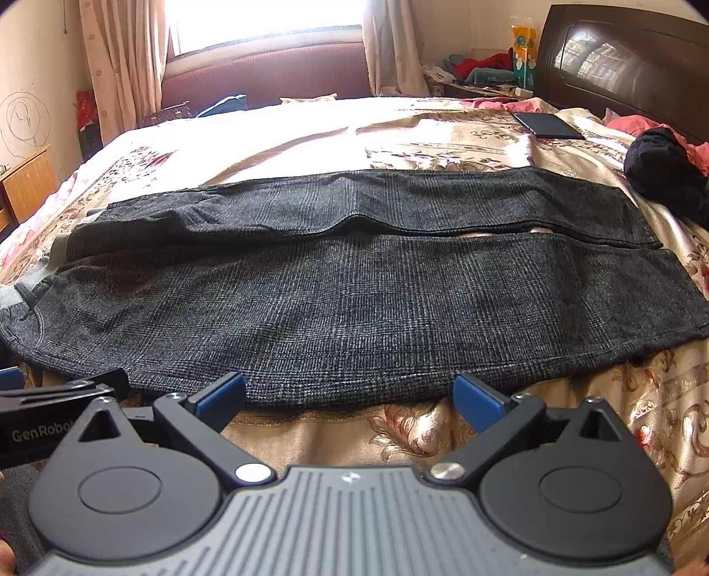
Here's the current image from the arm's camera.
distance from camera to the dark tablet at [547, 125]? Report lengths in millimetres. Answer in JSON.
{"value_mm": 753}
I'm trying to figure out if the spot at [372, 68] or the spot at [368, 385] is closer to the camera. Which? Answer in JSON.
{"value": "spot at [368, 385]"}
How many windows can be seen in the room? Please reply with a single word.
One
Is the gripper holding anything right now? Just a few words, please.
No, it's holding nothing
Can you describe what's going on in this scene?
A bed with a shiny, patterned cover stands in a bright bedroom, and a dark denim-like garment is laid out across it. A dark flat device and some bunched-up cloth lie near the glossy brown headboard. Behind the bed there is a window with curtains pulled to the sides.
